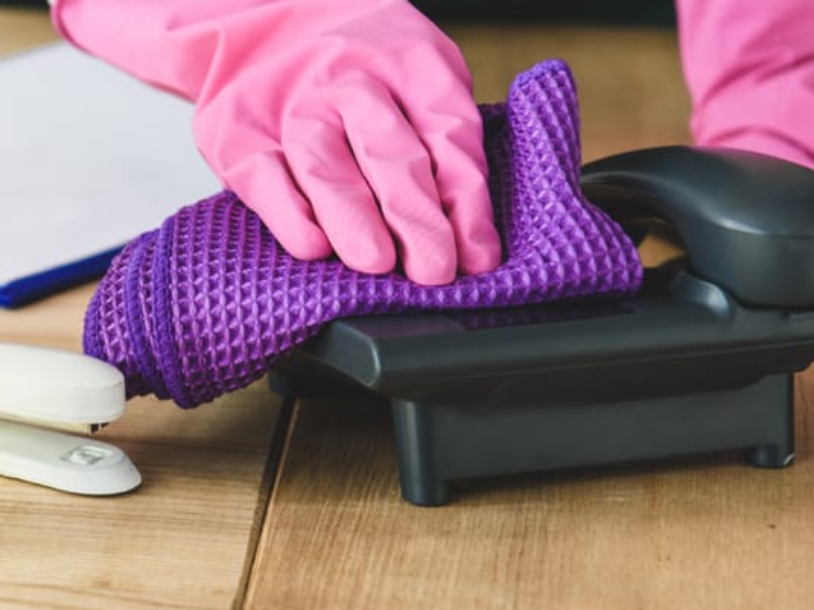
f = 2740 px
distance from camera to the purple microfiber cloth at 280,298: 84 centimetres
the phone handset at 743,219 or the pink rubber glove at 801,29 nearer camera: The phone handset
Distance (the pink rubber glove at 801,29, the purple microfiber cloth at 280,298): 41 centimetres
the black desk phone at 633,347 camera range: 82 centimetres
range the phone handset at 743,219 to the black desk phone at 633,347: 5 centimetres
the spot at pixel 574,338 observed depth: 82 centimetres
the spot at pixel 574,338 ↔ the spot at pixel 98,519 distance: 15 centimetres
